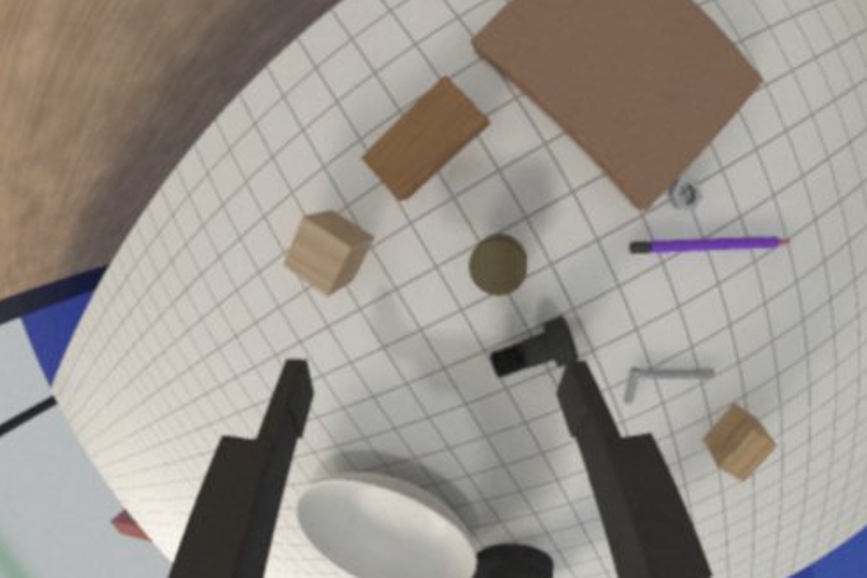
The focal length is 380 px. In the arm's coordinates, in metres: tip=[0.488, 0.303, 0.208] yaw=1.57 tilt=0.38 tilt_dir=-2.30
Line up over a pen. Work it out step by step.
Pen: pixel (705, 244)
Where the gripper would land: (478, 293)
Offset right in the picture ≈ 0.150 m
Offset up in the picture ≈ 0.049 m
Picture right, in the arm's axes = (cos(yaw), sin(yaw)) = (cos(1.57), sin(1.57)) = (0.001, 1.000)
Picture up, in the arm's axes = (-sin(yaw), cos(yaw)) = (-1.000, 0.001)
Move = offset right × picture right + offset up × picture up = 0.150 × (0.001, 1.000) + 0.049 × (-1.000, 0.001) = (-0.049, 0.150) m
Target = tip + move = (0.488, 0.303) + (-0.049, 0.150) = (0.439, 0.453) m
Length of the move = √((-0.049)² + 0.150²) = 0.158 m
Already lined up (within 0.02 m)? 0.158 ≥ 0.02, so no
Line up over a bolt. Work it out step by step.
Bolt: pixel (536, 349)
Where the gripper would land: (478, 293)
Offset right in the picture ≈ 0.042 m
Offset up in the picture ≈ -0.026 m
Picture right, in the arm's axes = (cos(yaw), sin(yaw)) = (cos(1.57), sin(1.57)) = (0.001, 1.000)
Picture up, in the arm's axes = (-sin(yaw), cos(yaw)) = (-1.000, 0.001)
Move = offset right × picture right + offset up × picture up = 0.042 × (0.001, 1.000) + (-0.026) × (-1.000, 0.001) = (0.026, 0.042) m
Target = tip + move = (0.488, 0.303) + (0.026, 0.042) = (0.514, 0.345) m
Length of the move = √(0.026² + 0.042²) = 0.049 m
Already lined up (within 0.02 m)? 0.049 ≥ 0.02, so no
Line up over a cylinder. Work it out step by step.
Cylinder: pixel (497, 265)
Where the gripper would land: (478, 293)
Offset right in the picture ≈ 0.013 m
Offset up in the picture ≈ 0.025 m
Picture right, in the arm's axes = (cos(yaw), sin(yaw)) = (cos(1.57), sin(1.57)) = (0.001, 1.000)
Picture up, in the arm's axes = (-sin(yaw), cos(yaw)) = (-1.000, 0.001)
Move = offset right × picture right + offset up × picture up = 0.013 × (0.001, 1.000) + 0.025 × (-1.000, 0.001) = (-0.025, 0.013) m
Target = tip + move = (0.488, 0.303) + (-0.025, 0.013) = (0.463, 0.316) m
Length of the move = √((-0.025)² + 0.013²) = 0.028 m
Already lined up (within 0.02 m)? 0.028 ≥ 0.02, so no
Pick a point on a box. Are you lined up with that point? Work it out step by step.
Box: pixel (621, 62)
Where the gripper would land: (478, 293)
Offset right in the picture ≈ 0.081 m
Offset up in the picture ≈ 0.150 m
Picture right, in the arm's axes = (cos(yaw), sin(yaw)) = (cos(1.57), sin(1.57)) = (0.001, 1.000)
Picture up, in the arm's axes = (-sin(yaw), cos(yaw)) = (-1.000, 0.001)
Move = offset right × picture right + offset up × picture up = 0.081 × (0.001, 1.000) + 0.150 × (-1.000, 0.001) = (-0.150, 0.081) m
Target = tip + move = (0.488, 0.303) + (-0.150, 0.081) = (0.338, 0.384) m
Length of the move = √((-0.150)² + 0.081²) = 0.170 m
Lined up (within 0.02 m)? 0.170 ≥ 0.02, so no
